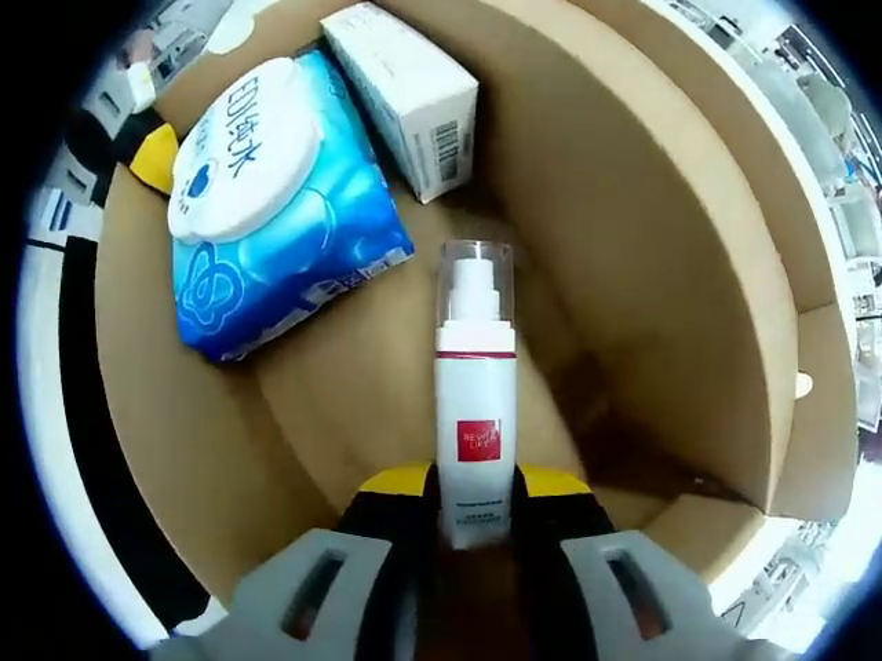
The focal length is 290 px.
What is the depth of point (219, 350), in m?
0.085
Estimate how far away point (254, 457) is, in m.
0.091
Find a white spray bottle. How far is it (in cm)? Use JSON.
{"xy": [476, 413], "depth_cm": 9.7}
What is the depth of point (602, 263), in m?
0.082
